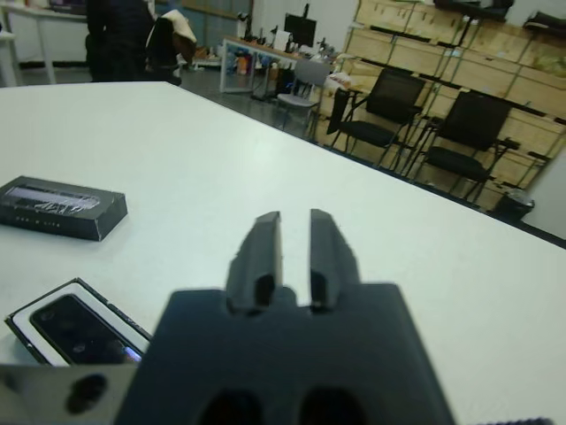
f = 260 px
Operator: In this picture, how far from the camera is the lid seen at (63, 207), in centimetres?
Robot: Roughly 25.2 centimetres.
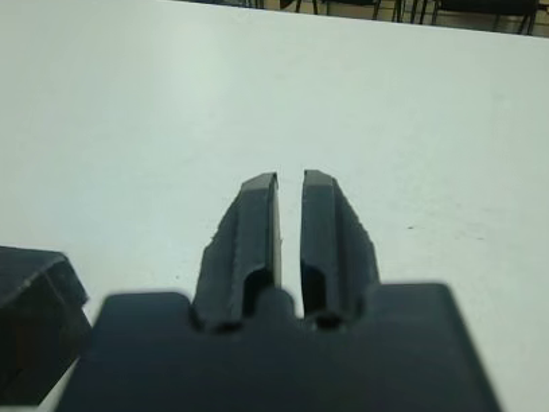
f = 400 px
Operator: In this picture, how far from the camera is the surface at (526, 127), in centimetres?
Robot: Roughly 31.4 centimetres.
